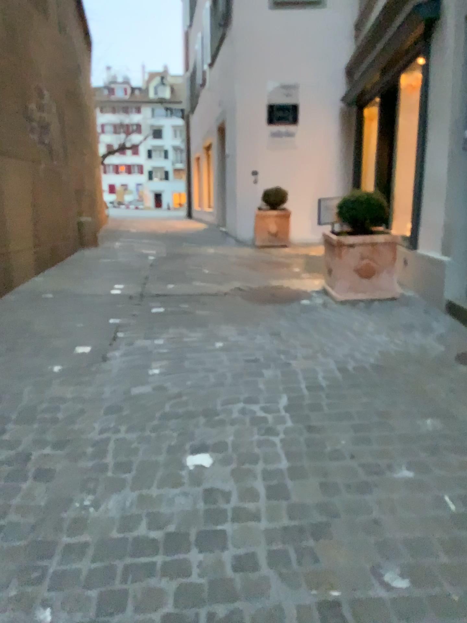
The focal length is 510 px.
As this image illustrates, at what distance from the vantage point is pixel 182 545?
166 centimetres

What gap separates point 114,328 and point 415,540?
8.78ft

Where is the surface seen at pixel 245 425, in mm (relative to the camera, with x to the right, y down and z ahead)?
(62, 569, 2402)

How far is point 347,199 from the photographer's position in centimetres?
456

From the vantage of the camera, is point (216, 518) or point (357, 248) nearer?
point (216, 518)

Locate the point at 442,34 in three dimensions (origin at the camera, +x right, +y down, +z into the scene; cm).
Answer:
(167, -215, 407)

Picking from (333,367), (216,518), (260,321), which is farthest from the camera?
(260,321)

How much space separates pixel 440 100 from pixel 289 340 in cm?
243

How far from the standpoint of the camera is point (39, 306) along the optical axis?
438 centimetres

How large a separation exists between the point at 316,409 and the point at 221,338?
1.17 m

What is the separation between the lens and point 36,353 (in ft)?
10.8

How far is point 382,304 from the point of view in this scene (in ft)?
14.0

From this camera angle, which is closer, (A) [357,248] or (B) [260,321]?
(B) [260,321]

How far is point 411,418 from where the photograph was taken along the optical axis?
242 cm

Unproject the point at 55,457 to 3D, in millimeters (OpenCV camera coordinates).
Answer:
(-749, 648, 2172)

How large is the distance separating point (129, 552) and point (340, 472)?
0.87 meters

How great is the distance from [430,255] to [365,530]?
3.17 m

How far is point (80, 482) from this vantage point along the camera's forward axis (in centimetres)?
201

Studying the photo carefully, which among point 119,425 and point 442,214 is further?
point 442,214

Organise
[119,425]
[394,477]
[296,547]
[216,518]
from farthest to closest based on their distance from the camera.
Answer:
[119,425] → [394,477] → [216,518] → [296,547]

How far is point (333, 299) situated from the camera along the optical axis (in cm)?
448

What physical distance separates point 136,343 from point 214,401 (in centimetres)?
106

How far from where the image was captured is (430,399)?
2596 millimetres
